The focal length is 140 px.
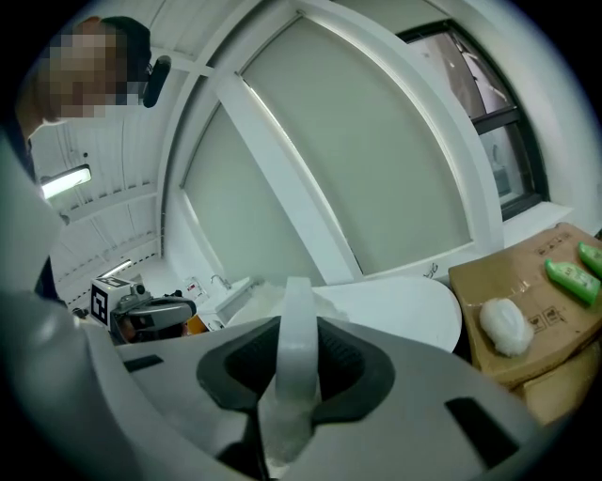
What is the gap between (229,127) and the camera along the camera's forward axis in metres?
1.002

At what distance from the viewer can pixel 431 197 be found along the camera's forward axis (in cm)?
60.8

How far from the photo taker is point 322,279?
1141 mm

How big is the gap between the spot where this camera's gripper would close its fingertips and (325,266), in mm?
838

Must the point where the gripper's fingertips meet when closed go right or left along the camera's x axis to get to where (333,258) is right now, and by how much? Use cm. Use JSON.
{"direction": "right", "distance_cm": 21.2}

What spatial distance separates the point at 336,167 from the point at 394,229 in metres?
0.521

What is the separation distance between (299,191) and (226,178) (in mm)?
899

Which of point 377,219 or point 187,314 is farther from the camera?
point 377,219

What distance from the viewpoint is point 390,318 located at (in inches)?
23.72

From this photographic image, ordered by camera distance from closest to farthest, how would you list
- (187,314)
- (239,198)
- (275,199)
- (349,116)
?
1. (187,314)
2. (349,116)
3. (275,199)
4. (239,198)

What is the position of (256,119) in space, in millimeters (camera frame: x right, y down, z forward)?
(-295, -824, 749)

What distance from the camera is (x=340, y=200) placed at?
2.841ft

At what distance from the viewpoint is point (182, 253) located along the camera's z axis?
7.523ft

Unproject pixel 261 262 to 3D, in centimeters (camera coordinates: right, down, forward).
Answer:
(-41.0, 19.7, 143.5)

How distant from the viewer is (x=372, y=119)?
23.34 inches

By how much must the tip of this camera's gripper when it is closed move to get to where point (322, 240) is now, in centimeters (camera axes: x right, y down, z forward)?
(13.8, -7.4, 75.8)

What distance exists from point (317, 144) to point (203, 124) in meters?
1.337

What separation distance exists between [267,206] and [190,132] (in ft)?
4.233

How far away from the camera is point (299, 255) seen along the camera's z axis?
1162 millimetres

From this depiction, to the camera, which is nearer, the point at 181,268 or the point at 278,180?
the point at 278,180

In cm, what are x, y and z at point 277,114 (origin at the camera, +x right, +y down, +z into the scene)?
(-16.9, -92.5, 80.4)

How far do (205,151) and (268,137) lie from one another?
40.81 inches

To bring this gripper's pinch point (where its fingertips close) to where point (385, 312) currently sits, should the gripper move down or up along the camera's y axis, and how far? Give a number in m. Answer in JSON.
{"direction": "down", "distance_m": 0.311}

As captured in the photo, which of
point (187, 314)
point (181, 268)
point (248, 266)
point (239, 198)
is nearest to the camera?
point (187, 314)

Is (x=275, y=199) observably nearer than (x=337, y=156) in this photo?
No

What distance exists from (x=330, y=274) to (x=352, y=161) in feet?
2.380

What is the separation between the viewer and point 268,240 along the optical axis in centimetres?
126.5
